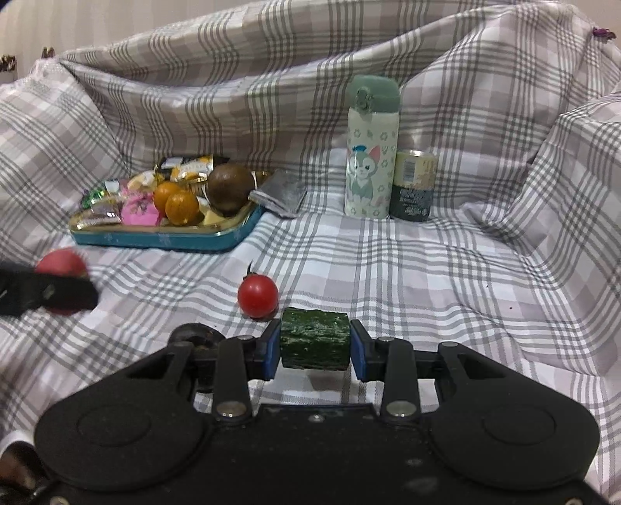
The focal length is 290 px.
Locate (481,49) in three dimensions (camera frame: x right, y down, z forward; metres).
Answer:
(0.209, -0.266, 0.257)

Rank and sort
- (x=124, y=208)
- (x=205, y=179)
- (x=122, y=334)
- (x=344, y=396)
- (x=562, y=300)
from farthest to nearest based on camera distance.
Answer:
(x=205, y=179)
(x=124, y=208)
(x=562, y=300)
(x=122, y=334)
(x=344, y=396)

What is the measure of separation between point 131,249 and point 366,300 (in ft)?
0.948

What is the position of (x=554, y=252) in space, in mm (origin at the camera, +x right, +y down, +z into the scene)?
(282, -5, 262)

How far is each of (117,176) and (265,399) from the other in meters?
0.511

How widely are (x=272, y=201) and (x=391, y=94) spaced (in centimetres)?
19.5

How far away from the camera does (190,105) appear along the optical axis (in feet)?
1.199

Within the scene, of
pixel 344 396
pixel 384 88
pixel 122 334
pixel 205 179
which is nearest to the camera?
pixel 344 396

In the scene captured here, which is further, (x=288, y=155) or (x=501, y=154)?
(x=288, y=155)

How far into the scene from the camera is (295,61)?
0.369m

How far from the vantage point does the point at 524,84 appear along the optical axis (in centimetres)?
26.0

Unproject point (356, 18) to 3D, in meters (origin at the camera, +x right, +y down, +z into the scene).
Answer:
(0.054, -0.338, 0.306)

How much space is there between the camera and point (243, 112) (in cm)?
38.4

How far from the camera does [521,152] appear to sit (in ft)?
0.998

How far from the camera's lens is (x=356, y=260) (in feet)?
0.975

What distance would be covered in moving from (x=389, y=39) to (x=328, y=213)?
0.929 feet

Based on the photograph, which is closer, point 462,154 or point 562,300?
point 562,300

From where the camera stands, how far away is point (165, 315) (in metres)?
0.224

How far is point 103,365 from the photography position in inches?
6.75

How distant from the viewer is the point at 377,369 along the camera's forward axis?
0.094 m

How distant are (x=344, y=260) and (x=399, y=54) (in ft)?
0.933

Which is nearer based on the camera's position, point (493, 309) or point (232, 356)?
point (232, 356)

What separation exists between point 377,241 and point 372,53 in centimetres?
24.9
